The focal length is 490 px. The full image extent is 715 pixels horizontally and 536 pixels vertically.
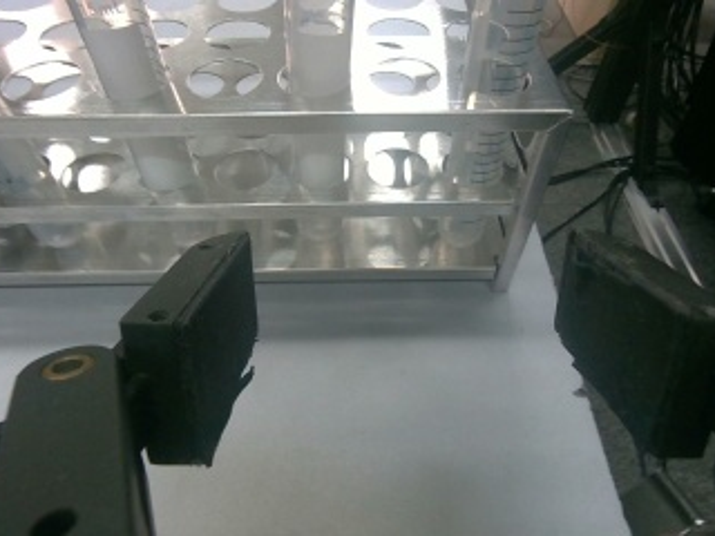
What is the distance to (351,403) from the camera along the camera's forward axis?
0.502 ft

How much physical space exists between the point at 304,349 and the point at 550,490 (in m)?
0.086

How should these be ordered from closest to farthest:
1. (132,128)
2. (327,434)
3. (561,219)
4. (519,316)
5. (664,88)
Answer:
(132,128) < (327,434) < (519,316) < (561,219) < (664,88)

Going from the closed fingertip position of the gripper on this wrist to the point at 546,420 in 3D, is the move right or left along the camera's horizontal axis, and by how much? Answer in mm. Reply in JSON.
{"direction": "right", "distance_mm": 46}

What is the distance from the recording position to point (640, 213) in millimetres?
1199

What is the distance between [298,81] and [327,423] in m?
0.100

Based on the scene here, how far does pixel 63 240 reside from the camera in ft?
0.570

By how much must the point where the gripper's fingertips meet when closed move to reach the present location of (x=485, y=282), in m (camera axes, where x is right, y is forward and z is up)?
(0.036, 0.069, 0.001)

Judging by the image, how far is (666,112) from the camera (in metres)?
1.334

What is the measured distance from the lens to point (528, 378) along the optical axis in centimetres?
15.7

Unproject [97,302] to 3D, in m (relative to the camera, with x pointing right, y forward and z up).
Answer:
(-0.094, 0.178, -0.013)

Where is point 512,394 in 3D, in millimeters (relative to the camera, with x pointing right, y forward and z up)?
(50, 154, -41)

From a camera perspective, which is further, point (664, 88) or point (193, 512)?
point (664, 88)

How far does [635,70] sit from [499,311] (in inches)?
56.92

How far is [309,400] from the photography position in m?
0.154

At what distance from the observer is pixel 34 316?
0.176 meters

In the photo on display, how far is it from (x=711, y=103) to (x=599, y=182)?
1.015 feet

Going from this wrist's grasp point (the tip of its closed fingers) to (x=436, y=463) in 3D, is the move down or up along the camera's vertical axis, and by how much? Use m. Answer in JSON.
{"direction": "down", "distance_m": 0.051}

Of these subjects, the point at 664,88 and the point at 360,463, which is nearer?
the point at 360,463

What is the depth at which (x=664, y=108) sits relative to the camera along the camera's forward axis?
1.336 meters

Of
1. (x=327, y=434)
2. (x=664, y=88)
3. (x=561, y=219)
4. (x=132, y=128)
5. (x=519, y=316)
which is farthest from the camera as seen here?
(x=664, y=88)

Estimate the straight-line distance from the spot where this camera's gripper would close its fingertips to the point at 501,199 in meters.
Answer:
0.054

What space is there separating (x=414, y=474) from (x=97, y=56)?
5.46 inches

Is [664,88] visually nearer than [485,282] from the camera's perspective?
No

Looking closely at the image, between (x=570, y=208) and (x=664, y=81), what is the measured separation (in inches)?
19.25

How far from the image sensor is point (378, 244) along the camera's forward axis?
0.178m

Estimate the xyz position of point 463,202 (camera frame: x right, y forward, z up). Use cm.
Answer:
(3.2, 14.6, 2.0)
